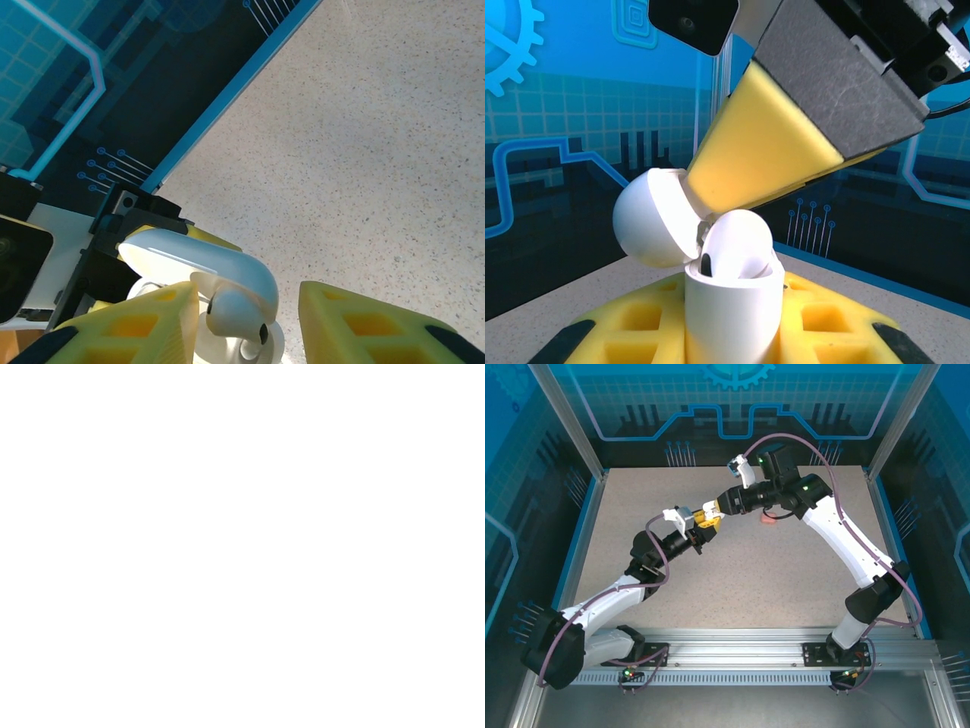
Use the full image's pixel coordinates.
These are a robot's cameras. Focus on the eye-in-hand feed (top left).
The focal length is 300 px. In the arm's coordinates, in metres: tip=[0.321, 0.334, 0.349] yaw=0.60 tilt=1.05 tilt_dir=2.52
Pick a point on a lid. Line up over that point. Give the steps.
Lid: pixel (189, 257)
Going straight down, the gripper lands at: (249, 295)
Offset right in the picture ≈ -0.018 m
Offset up in the picture ≈ 0.012 m
Picture right, in the arm's axes = (cos(yaw), sin(yaw)) = (cos(0.60), sin(0.60)) = (0.825, 0.565)
Picture up, in the arm's axes = (-sin(yaw), cos(yaw)) = (-0.565, 0.825)
Move = offset right × picture right + offset up × picture up = -0.018 × (0.825, 0.565) + 0.012 × (-0.565, 0.825) = (-0.022, 0.000) m
Target = tip + move = (0.321, 0.334) + (-0.022, 0.000) = (0.299, 0.334) m
Length of the move = √((-0.022)² + 0.000²) = 0.022 m
Lined up before moving (within 0.02 m)? 0.022 ≥ 0.02, so no
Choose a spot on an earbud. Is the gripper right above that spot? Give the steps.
Earbud: pixel (235, 311)
Going straight down, the gripper lands at: (249, 295)
Offset right in the picture ≈ -0.004 m
Offset up in the picture ≈ -0.004 m
Picture right, in the arm's axes = (cos(yaw), sin(yaw)) = (cos(0.60), sin(0.60)) = (0.825, 0.565)
Picture up, in the arm's axes = (-sin(yaw), cos(yaw)) = (-0.565, 0.825)
Move = offset right × picture right + offset up × picture up = -0.004 × (0.825, 0.565) + (-0.004) × (-0.565, 0.825) = (-0.001, -0.006) m
Target = tip + move = (0.321, 0.334) + (-0.001, -0.006) = (0.320, 0.328) m
Length of the move = √((-0.001)² + (-0.006)²) = 0.006 m
Lined up (within 0.02 m)? 0.006 < 0.02, so yes
